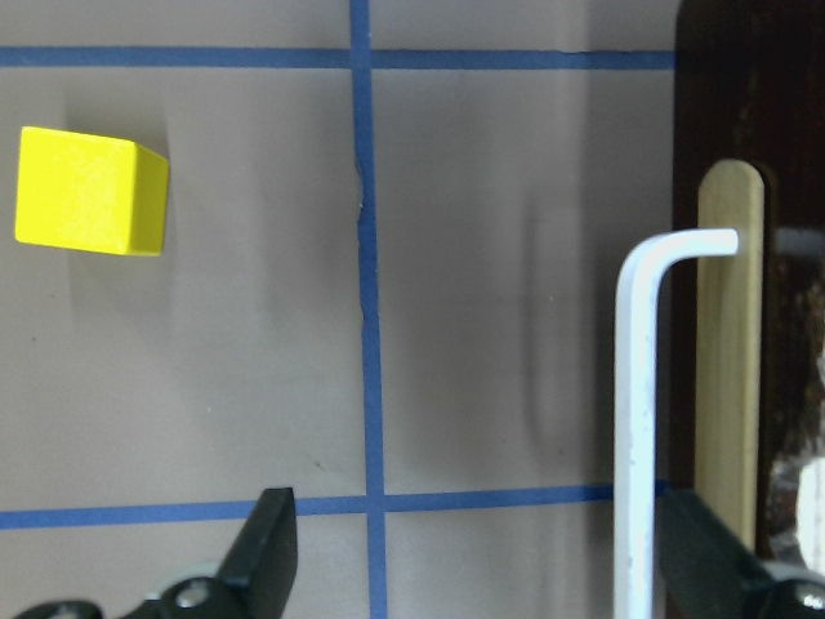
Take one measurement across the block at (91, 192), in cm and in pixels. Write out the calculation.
True span ≈ 5.0 cm
Edges: (84, 250), (98, 136)
Span in pixels = √((98 - 84)² + (250 - 136)²) = 115 px
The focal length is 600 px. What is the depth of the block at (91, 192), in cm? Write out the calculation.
Distance from the camera = focal length × true span / span in pixels = 600 × 5.0 / 115 = 26.1 cm
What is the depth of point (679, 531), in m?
0.130
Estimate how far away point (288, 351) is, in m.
0.332
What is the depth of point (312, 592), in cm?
34.7
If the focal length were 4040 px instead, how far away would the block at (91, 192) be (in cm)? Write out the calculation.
Distance from the camera = focal length × true span / span in pixels = 4040 × 5.0 / 115 = 175.7 cm
